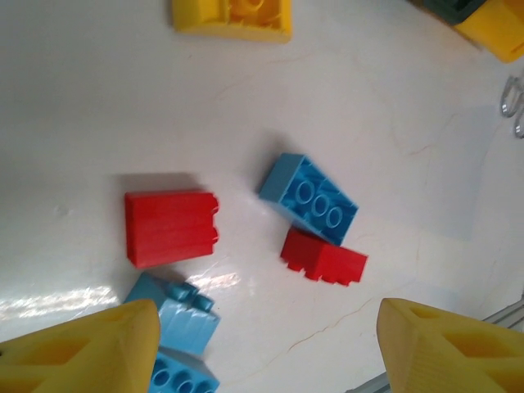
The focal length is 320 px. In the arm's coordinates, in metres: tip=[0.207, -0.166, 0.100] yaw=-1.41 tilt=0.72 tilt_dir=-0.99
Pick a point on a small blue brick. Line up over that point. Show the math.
Small blue brick: pixel (188, 319)
Spot straight below the gripper: (172, 253)
Error right in the image ≈ -0.001 m
Error up in the image ≈ -0.026 m
Image right, in the arm's axes = (cos(yaw), sin(yaw)) = (cos(-1.41), sin(-1.41)) = (0.160, -0.987)
Image up, in the arm's axes = (-sin(yaw), cos(yaw)) = (0.987, 0.160)
Move = error right × image right + error up × image up = -0.001 × (0.160, -0.987) + (-0.026) × (0.987, 0.160) = (-0.026, -0.003) m
New position = tip + move = (0.207, -0.166) + (-0.026, -0.003) = (0.181, -0.169) m
Distance to move = √((-0.026)² + (-0.003)²) = 0.026 m
Lined up before moving (within 0.02 m)? 0.026 ≥ 0.02, so no
